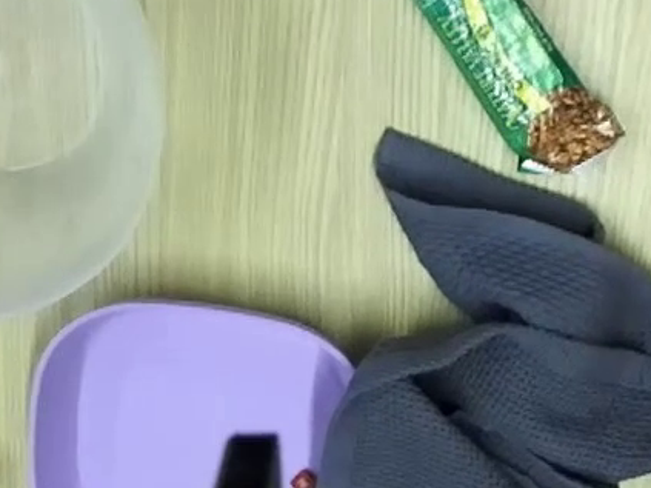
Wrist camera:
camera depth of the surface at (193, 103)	57 cm
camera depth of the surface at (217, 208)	59 cm
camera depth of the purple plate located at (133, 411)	63 cm
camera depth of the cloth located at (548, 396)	58 cm
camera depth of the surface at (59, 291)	52 cm
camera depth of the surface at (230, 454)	15 cm
